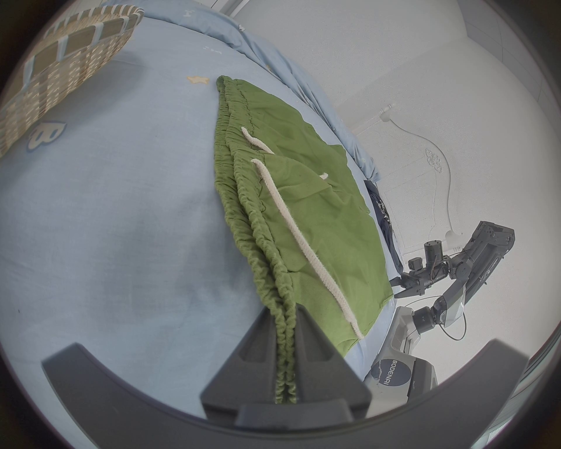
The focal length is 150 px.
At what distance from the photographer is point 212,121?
0.141 metres

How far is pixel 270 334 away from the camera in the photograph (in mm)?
60

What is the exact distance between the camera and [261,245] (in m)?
0.092

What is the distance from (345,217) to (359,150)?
724 mm

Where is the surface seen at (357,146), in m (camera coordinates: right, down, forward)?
(0.432, -0.437, 0.725)

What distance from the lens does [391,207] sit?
3.497 feet

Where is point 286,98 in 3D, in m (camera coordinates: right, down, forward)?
(0.021, -0.389, 0.384)

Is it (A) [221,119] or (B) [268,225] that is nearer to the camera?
(B) [268,225]

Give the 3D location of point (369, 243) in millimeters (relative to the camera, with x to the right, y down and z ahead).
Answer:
(192, 40, 296)

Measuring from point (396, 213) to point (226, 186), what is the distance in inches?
53.10

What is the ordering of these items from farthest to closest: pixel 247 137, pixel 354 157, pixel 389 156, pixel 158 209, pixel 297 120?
pixel 389 156 > pixel 354 157 > pixel 297 120 > pixel 247 137 > pixel 158 209

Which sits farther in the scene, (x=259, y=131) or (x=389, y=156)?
(x=389, y=156)

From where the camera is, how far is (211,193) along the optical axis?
0.116 meters

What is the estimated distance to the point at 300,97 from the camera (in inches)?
20.73

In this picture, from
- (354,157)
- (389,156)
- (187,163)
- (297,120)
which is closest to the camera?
(187,163)

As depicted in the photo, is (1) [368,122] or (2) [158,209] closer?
(2) [158,209]

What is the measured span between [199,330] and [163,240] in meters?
0.062

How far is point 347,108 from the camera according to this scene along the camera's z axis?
4.815 ft

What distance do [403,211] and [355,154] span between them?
2.219 feet

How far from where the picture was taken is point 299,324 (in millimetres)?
65

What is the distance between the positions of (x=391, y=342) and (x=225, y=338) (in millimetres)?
387

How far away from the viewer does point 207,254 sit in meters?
0.099

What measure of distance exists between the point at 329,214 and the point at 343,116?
195.3 centimetres
